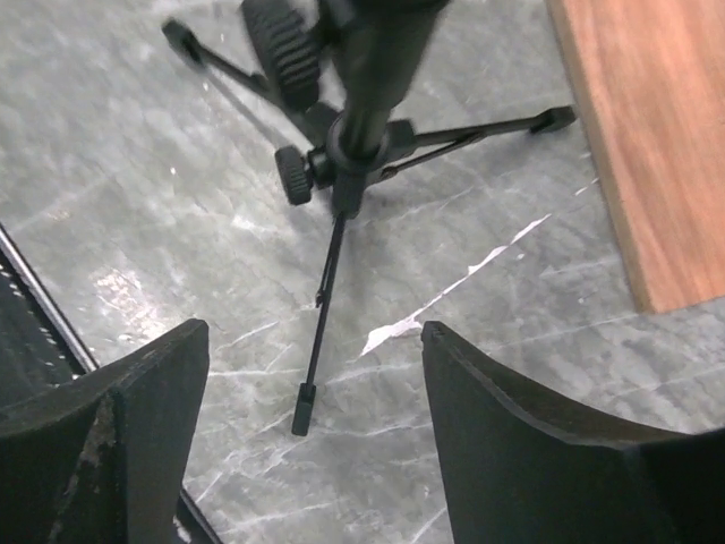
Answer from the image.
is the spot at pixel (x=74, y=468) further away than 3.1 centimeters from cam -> yes
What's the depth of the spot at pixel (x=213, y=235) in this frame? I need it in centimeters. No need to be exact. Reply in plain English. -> The depth at the spot at pixel (x=213, y=235) is 23 centimeters.
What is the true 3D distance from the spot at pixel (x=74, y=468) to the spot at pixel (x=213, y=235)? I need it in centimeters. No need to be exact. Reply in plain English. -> The spot at pixel (x=74, y=468) and the spot at pixel (x=213, y=235) sit about 17 centimeters from each other.
